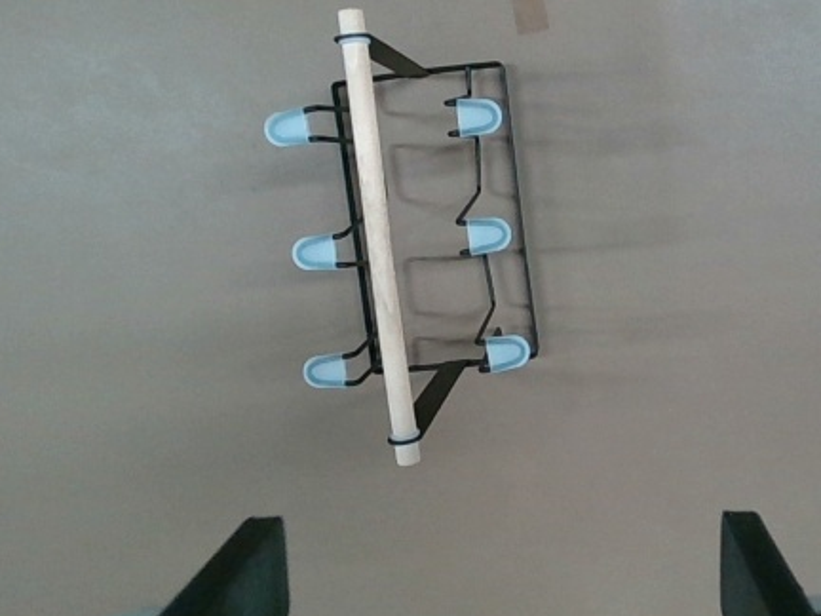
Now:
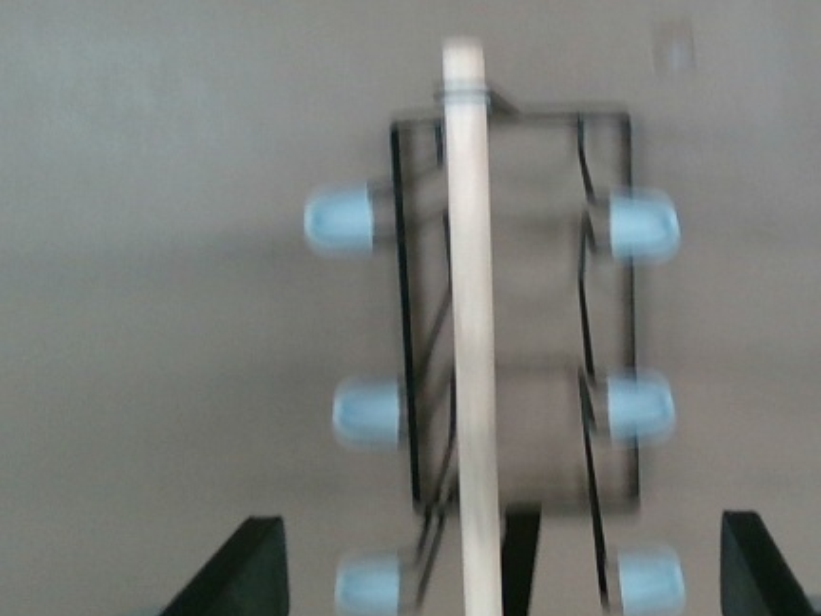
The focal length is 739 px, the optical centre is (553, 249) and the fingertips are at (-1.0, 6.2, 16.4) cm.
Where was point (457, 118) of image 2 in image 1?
[349, 57]
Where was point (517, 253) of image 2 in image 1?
[431, 171]
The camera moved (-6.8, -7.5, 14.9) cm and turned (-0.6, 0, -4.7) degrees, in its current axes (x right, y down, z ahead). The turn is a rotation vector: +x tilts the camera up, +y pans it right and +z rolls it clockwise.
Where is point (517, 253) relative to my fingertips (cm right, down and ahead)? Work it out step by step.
In image 1: (431, 171)
Lens distortion: small
Without the rotation = (431, 171) rotated by (0.6, 0, 4.7) degrees = (438, 153)
Parallax in y = 153 - 253 = -100 px
Pixels from centre = 153 - 249 = -96 px
Depth = (focal length × move down - pixels from centre × move ahead) / parallax = (739 × (-7.5) - (-96) × 14.9) / (-100) = (-5542.5 - (-1430.4)) / (-100) = -4112.1 / (-100) = 41.1 cm
Right of the camera = (x - centre x) × depth / focal length = (517 - 553) × 41.1 / 739 = -2.0 cm
Down from the camera = (y - centre y) × depth / focal length = (253 - 249) × 41.1 / 739 = 0.2 cm
From the fingertips = (right, down, depth) - fingertips = (-2.0, 0.2, 41.1) - (-1.0, 6.2, 16.4) = (-1.0, -6.0, 24.7) cm
Would the fingertips close on that exact spot? no
